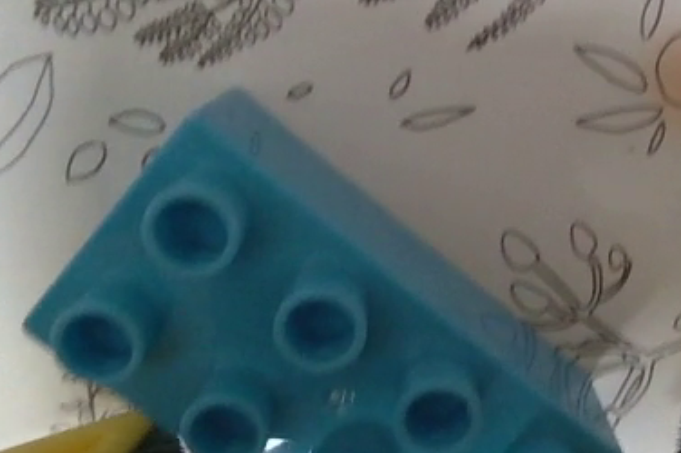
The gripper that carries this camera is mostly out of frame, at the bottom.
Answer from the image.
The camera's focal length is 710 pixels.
To center the blue lego @ (x=247, y=298) on the gripper's axis, what sideways and vertical motion is required, in mm?
20 to the left, 28 up

